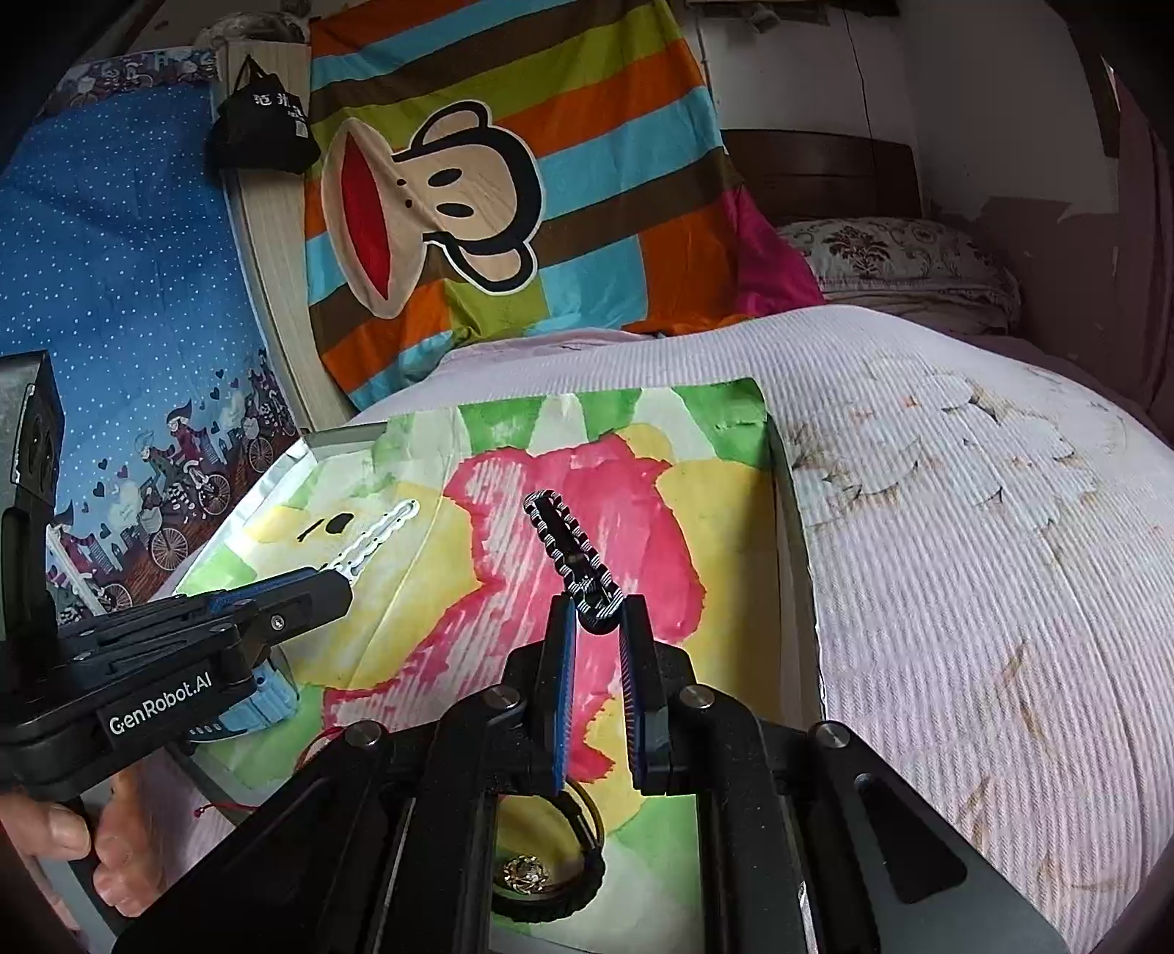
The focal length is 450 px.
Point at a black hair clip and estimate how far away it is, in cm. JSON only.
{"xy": [569, 547], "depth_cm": 13.6}
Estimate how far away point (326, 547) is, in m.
0.249
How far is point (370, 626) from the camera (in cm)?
19.9
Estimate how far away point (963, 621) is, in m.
0.118
